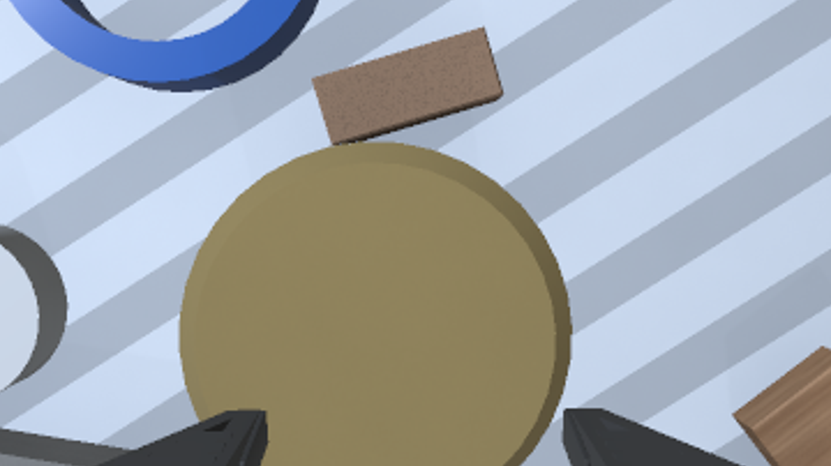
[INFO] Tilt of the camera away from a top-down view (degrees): 4°
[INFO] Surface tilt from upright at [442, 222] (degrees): 90°
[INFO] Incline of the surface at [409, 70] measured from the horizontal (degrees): 0°
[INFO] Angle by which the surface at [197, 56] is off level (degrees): 0°
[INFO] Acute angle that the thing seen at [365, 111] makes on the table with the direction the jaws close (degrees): 16°
